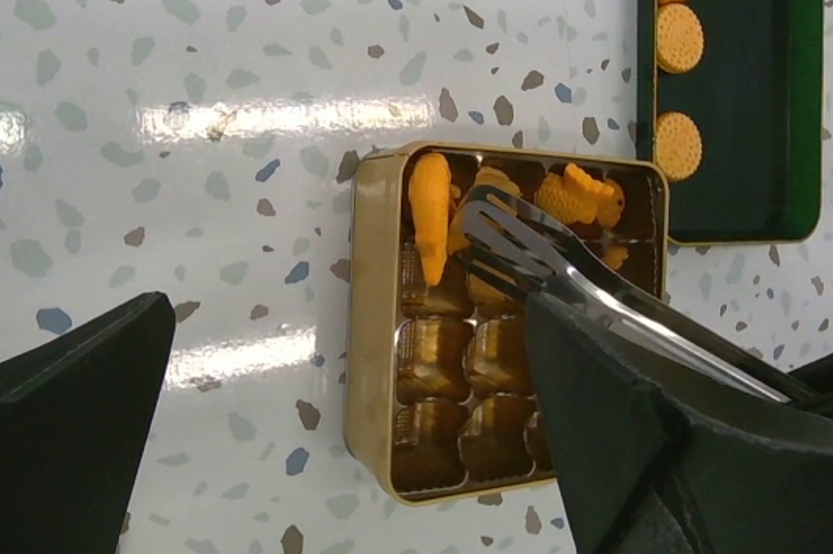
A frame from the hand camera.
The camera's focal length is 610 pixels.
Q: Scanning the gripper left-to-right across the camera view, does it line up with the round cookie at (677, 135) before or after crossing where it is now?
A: after
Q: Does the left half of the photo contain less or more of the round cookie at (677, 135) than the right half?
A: less
